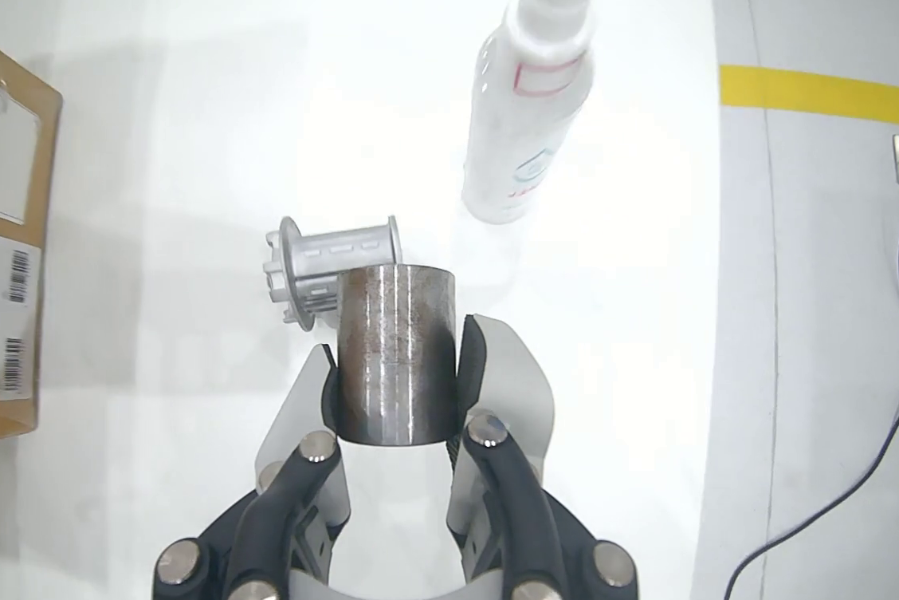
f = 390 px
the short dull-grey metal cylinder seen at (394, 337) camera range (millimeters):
109
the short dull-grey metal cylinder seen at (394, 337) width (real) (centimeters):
3
